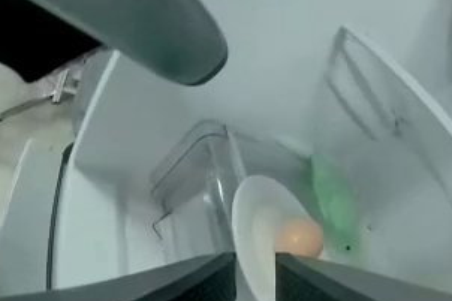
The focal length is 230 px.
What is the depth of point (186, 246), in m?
0.206
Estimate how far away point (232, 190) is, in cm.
20.7
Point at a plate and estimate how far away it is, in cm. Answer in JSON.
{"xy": [256, 213], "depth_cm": 20.1}
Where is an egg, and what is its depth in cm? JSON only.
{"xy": [297, 238], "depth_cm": 17.8}
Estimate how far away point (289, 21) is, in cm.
18.2
